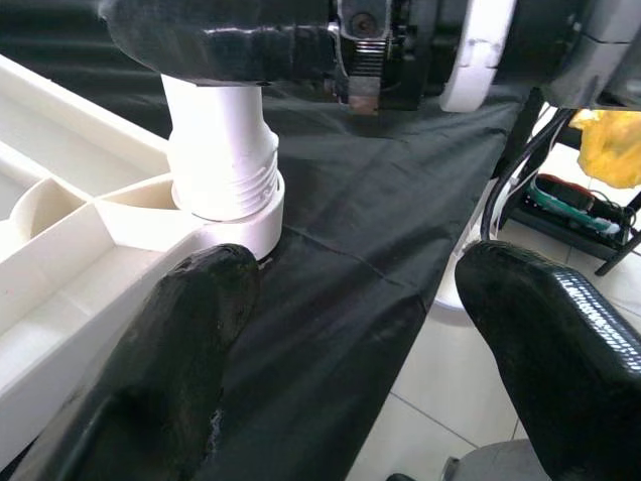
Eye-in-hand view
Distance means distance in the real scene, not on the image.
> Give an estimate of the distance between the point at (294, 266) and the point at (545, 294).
20.8 centimeters
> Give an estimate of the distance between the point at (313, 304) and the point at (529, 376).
18.3 centimeters
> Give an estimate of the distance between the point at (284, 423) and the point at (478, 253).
15.0 centimeters
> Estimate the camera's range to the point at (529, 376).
7.2 centimeters
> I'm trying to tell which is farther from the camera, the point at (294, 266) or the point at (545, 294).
The point at (294, 266)
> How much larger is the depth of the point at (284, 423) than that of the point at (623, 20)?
11.3 centimeters
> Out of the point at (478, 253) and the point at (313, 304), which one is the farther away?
The point at (313, 304)
